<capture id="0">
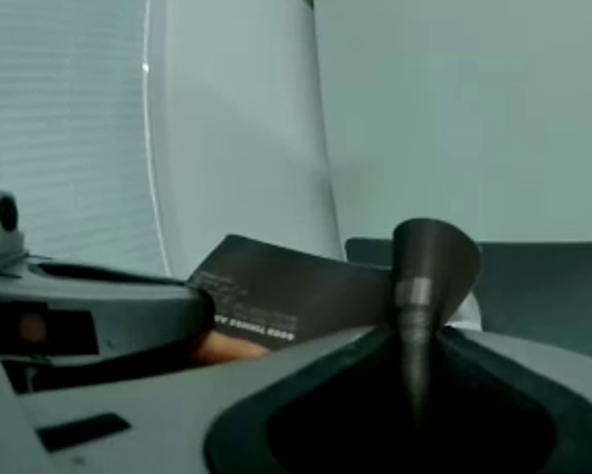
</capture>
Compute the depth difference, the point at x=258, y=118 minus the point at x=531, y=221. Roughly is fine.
~294 mm.
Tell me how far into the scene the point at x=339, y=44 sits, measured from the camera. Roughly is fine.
~704 mm.
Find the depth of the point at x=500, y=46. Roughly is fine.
~409 mm.
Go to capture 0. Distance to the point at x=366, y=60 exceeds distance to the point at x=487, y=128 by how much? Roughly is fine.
~178 mm.
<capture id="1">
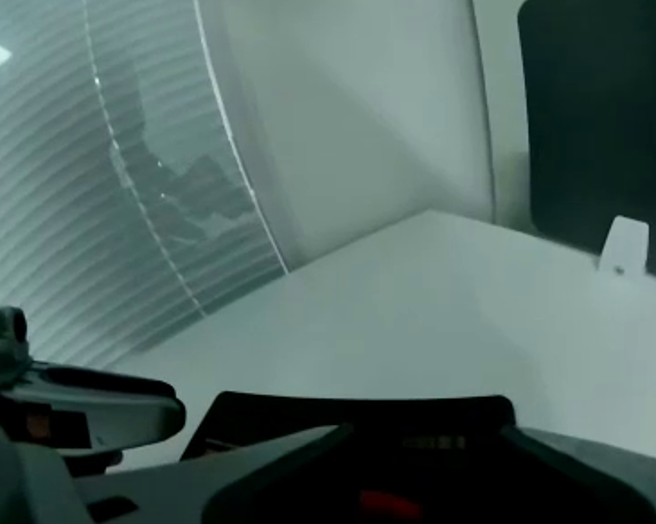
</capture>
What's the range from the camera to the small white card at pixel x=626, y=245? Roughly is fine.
~138 mm.
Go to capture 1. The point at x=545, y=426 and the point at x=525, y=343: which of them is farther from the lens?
The point at x=525, y=343.
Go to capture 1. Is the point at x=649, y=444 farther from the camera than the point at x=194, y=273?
No.
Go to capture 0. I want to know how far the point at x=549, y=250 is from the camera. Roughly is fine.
~301 mm.
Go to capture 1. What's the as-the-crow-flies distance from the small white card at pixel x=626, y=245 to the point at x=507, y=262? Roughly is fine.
~121 mm.
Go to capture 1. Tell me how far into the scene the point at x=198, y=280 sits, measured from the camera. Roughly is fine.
~432 mm.
